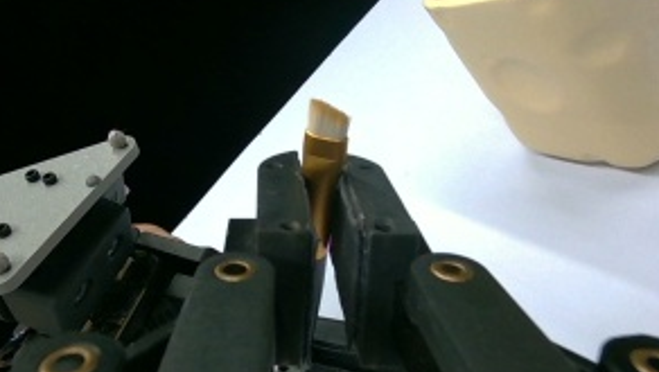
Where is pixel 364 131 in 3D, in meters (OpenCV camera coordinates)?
(0.029, -0.046, 0.419)

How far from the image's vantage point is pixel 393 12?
53.9 centimetres

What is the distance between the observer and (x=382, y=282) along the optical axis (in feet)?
0.264

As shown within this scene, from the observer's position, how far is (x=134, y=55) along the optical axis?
0.985 metres

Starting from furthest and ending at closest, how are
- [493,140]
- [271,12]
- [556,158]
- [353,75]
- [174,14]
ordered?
1. [271,12]
2. [174,14]
3. [353,75]
4. [493,140]
5. [556,158]

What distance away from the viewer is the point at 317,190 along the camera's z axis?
0.104 m

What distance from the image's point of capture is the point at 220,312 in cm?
6.2

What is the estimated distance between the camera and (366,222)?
0.082 m

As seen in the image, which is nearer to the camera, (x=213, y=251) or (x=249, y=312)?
(x=249, y=312)

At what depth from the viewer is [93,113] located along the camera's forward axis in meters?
0.969

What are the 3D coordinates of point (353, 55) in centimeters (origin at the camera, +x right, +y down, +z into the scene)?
(2.5, -14.3, 53.5)

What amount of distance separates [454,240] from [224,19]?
939 mm

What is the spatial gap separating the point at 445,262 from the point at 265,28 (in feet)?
3.694

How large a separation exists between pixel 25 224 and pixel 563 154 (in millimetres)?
241

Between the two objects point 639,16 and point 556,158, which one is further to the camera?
point 556,158

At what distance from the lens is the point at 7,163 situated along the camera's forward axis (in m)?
0.905

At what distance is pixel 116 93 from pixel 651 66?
3.218ft

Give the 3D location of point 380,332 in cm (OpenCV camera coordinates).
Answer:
(0.8, 2.4, 8.3)

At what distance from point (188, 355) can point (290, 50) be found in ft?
3.818

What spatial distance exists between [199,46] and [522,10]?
970 millimetres

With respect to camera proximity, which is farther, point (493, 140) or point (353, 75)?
point (353, 75)

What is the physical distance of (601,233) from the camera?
0.233m

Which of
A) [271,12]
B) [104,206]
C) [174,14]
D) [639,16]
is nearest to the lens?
[104,206]
